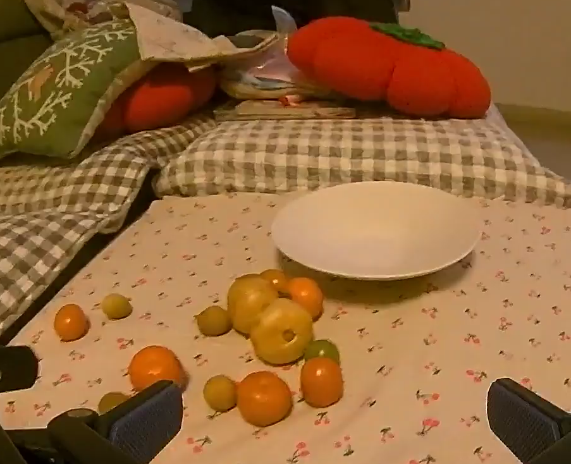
<question>Report the depth value at the surface at column 110, row 375. Reply in plain English.</question>
<answer>It's 332 millimetres away.</answer>
<question>How distant is the surface at column 215, row 279 from the surface at column 398, row 229? Reply in plain English.</question>
<answer>Roughly 208 millimetres.</answer>
<question>So how far away from us is the surface at column 365, row 220 in this picture? Reply in plain English.</question>
<answer>It's roughly 527 millimetres from the lens.</answer>
